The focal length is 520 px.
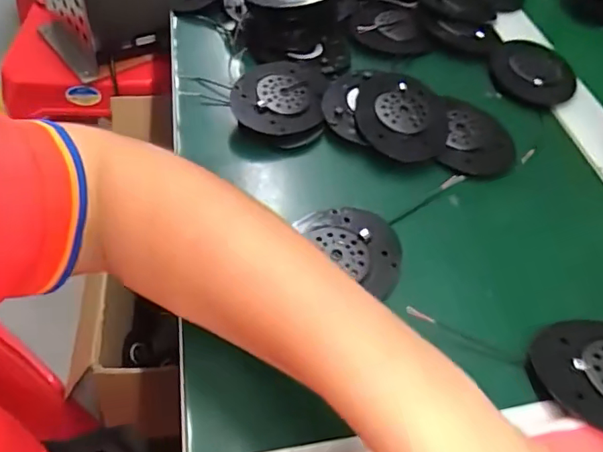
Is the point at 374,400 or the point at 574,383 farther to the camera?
the point at 574,383

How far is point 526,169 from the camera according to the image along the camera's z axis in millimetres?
388

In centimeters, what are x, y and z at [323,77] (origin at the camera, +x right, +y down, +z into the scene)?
(1.7, -12.1, 42.0)

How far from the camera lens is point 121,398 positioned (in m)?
0.70

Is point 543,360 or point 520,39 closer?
point 543,360

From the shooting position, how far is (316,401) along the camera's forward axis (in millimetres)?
278

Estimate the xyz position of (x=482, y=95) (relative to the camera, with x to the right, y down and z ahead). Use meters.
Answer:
(0.145, -0.107, 0.433)

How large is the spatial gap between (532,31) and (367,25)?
16.5 centimetres

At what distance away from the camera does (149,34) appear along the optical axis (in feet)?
2.62

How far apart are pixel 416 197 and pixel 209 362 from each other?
178mm

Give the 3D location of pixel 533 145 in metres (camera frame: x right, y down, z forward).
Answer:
(0.170, -0.061, 0.403)

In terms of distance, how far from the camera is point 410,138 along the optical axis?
380 mm

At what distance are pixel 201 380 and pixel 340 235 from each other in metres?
0.12

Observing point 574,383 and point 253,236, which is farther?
point 574,383

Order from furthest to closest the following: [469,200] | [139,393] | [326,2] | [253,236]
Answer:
[139,393]
[326,2]
[469,200]
[253,236]

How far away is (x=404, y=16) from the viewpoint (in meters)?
0.47

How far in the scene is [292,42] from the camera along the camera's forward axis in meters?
0.44

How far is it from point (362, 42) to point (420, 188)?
165 millimetres

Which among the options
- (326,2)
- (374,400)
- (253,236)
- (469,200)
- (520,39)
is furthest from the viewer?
(520,39)

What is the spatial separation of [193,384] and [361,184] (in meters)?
0.18

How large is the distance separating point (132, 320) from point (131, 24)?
0.51m

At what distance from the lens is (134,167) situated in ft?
0.77

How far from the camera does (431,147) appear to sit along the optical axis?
382 mm
